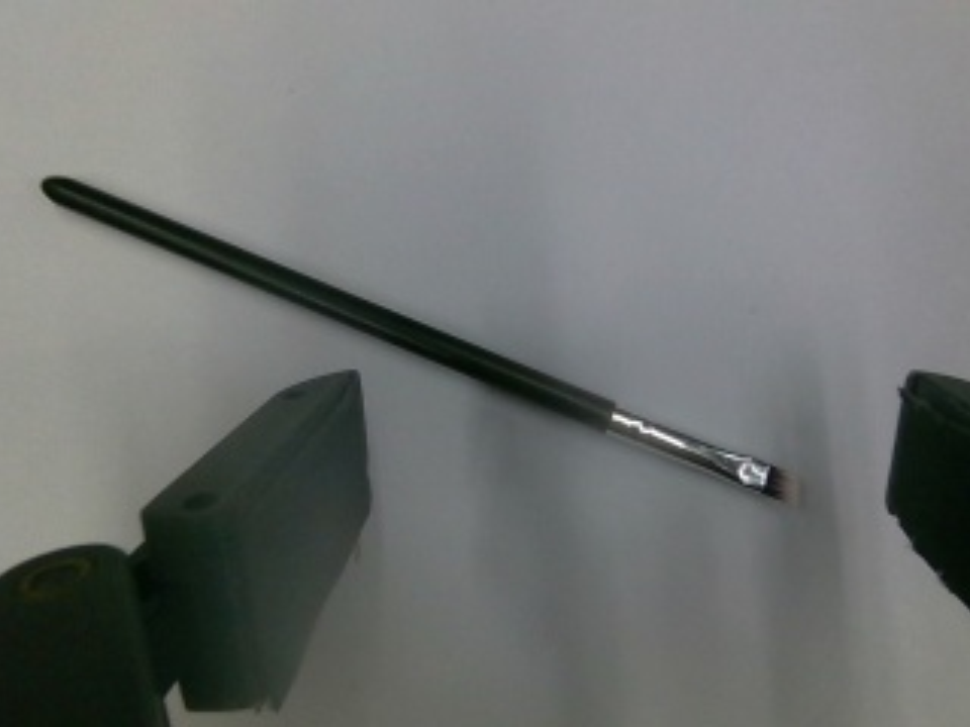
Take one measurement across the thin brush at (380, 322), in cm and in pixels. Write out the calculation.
Actual size ≈ 15.4 cm
Opposite edges: (43, 185), (798, 493)
Size in the image = √((798 - 43)² + (493 - 185)²) = 815 px
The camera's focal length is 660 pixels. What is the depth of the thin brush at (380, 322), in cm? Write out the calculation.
Depth = focal length × actual size / size in the image = 660 × 15.4 / 815 = 12.5 cm
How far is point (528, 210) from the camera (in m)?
0.125
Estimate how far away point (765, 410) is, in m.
0.124
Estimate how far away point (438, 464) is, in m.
0.125
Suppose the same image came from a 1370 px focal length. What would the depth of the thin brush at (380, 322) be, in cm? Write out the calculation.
Depth = focal length × actual size / size in the image = 1370 × 15.4 / 815 = 25.9 cm
